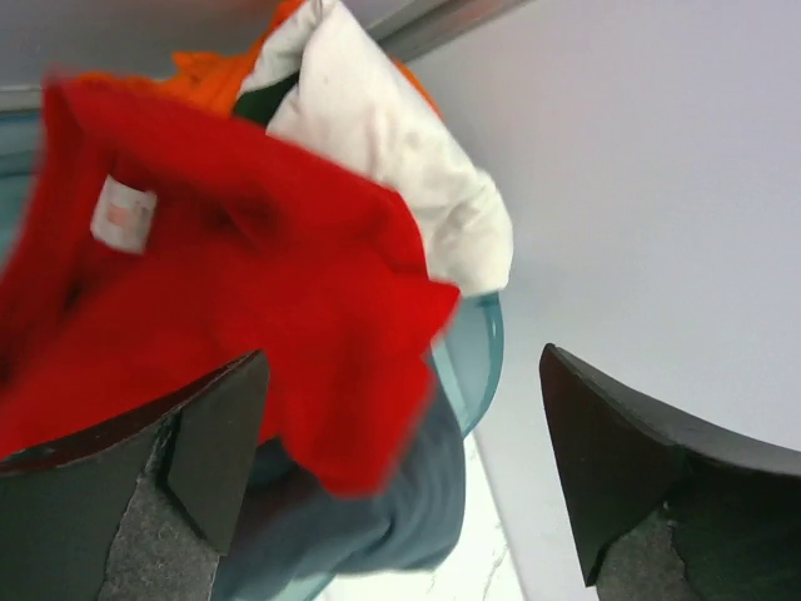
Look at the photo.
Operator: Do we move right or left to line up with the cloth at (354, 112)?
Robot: Left
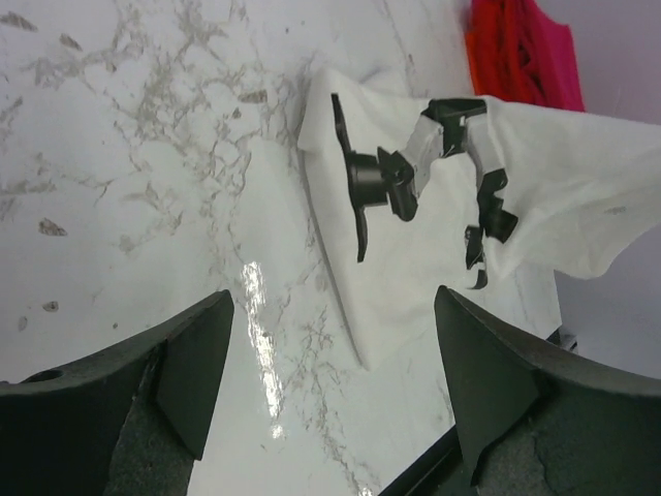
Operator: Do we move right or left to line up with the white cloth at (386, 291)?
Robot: Right
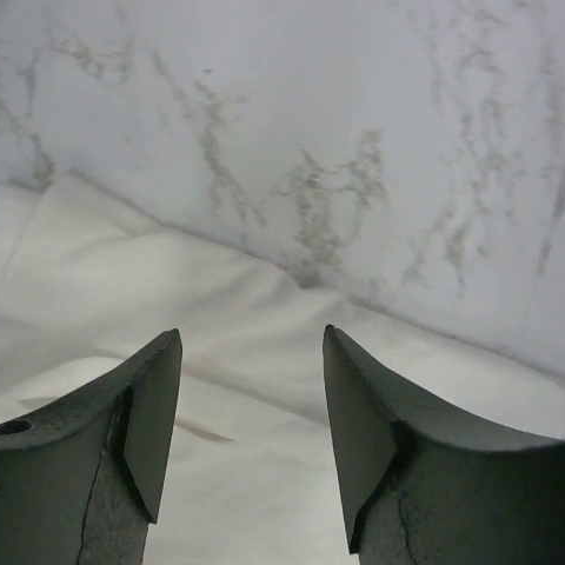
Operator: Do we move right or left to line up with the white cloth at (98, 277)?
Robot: Left
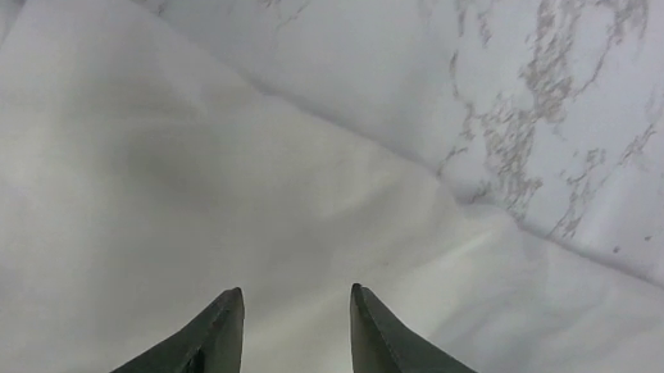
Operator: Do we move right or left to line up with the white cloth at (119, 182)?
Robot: Left
